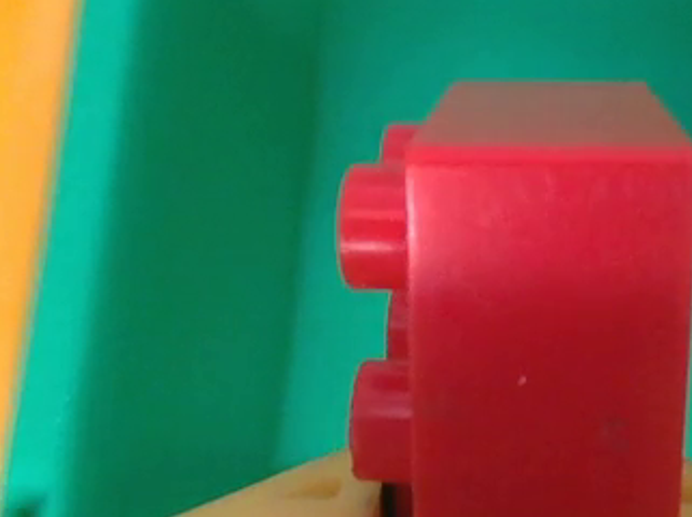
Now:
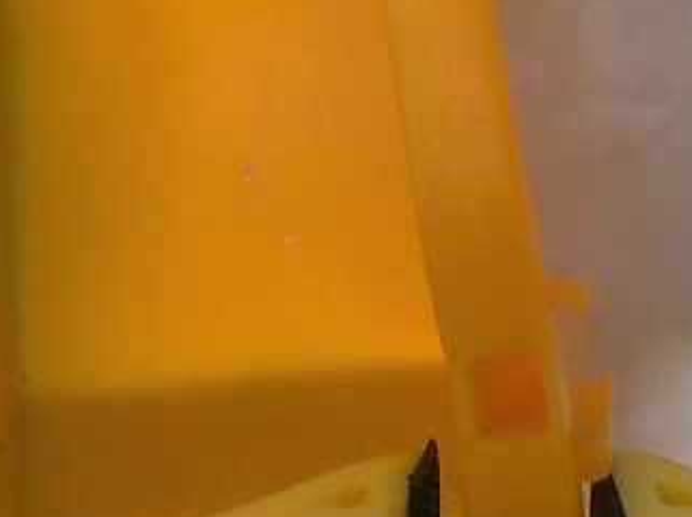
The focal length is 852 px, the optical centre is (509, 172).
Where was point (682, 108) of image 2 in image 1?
out of view
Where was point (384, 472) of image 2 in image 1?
on the gripper
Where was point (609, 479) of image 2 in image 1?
on the gripper
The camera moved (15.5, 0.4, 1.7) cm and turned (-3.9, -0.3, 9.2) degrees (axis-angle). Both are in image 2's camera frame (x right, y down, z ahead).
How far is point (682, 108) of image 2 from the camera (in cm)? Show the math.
Match in image 1: out of view, so can't triangulate
Estimated depth ≈ 15.0 cm
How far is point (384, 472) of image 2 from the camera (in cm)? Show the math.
Match in image 1: it moves with the camera, so can't triangulate
Estimated depth ≈ 8.3 cm
